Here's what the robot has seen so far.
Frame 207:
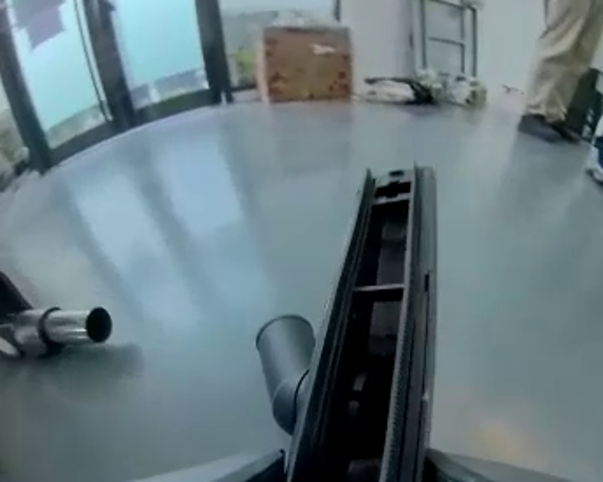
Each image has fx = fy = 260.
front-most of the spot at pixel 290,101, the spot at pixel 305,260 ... the spot at pixel 305,260
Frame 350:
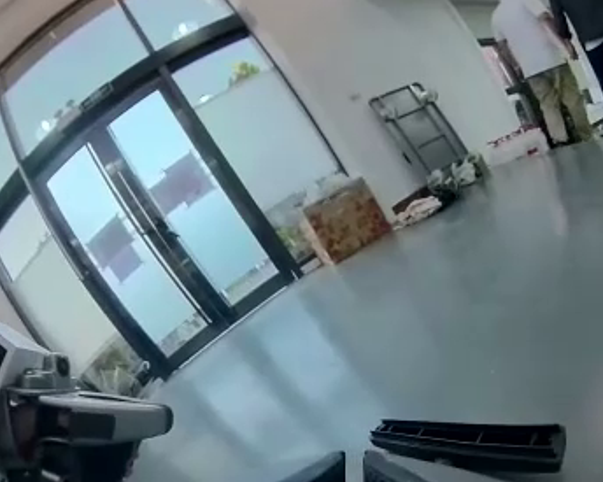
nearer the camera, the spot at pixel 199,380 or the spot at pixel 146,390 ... the spot at pixel 199,380
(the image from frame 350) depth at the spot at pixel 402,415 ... 35 cm
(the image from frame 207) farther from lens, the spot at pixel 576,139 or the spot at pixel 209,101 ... the spot at pixel 209,101
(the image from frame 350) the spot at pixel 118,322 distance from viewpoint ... 231 cm
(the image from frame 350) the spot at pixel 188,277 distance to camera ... 245 cm
